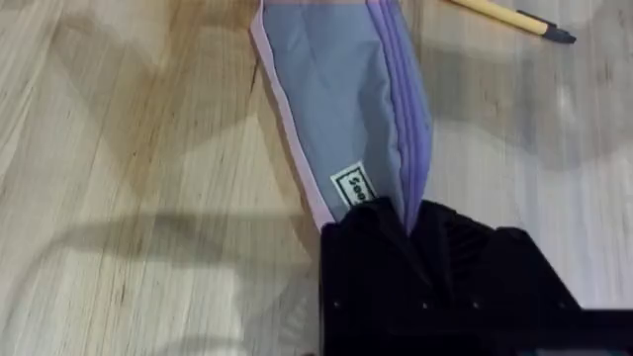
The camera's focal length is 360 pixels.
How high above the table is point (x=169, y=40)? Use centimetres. 0.0 cm
